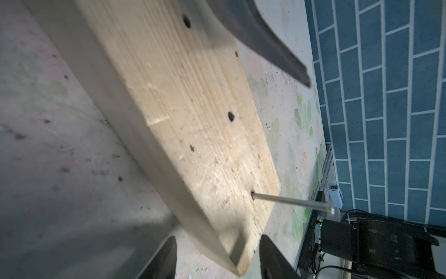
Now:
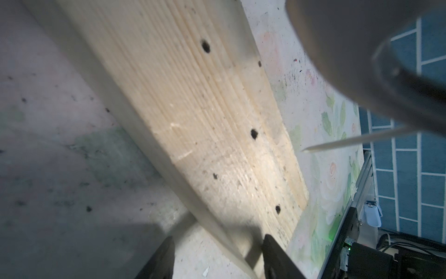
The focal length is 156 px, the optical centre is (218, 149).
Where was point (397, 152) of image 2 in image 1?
[350, 144]
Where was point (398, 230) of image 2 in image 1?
[354, 209]
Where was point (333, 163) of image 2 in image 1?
[304, 152]
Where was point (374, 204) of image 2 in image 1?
[336, 187]
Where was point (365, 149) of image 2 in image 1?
[327, 143]
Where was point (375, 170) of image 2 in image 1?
[335, 160]
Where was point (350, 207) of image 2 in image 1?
[319, 191]
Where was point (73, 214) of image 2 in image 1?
[107, 183]
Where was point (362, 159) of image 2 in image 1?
[324, 150]
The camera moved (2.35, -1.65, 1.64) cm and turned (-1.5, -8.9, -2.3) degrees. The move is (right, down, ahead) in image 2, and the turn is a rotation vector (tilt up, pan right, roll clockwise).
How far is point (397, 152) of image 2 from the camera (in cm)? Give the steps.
In image 1: (350, 144)
Lens distortion: small
With the camera's turn undone = (350, 144) rotated by (1.5, 8.9, 2.3) degrees = (399, 145)
Parallax in y = 145 - 152 = -7 px, too small to triangulate
Depth by eye: about 41.5 cm
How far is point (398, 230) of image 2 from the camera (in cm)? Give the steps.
In image 1: (354, 209)
Lens distortion: small, but non-square pixels can throw off triangulation
Depth by eye: about 49.6 cm
